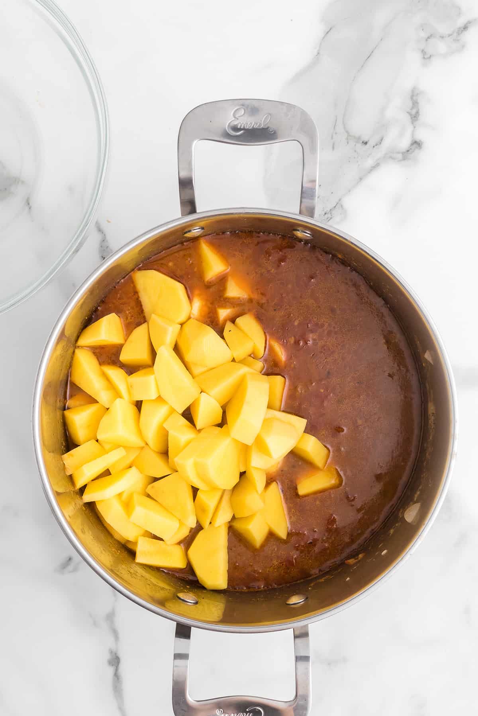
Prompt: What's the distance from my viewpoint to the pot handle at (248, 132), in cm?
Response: I'd say 47 cm.

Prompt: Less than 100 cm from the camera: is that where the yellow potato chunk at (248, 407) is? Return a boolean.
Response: True

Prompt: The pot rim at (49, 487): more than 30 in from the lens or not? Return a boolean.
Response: False

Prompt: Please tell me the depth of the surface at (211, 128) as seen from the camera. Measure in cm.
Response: Looks like 47 cm.

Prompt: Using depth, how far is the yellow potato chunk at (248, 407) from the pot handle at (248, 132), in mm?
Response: Straight line: 166 mm.

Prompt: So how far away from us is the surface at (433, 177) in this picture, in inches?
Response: 22 in from the camera.

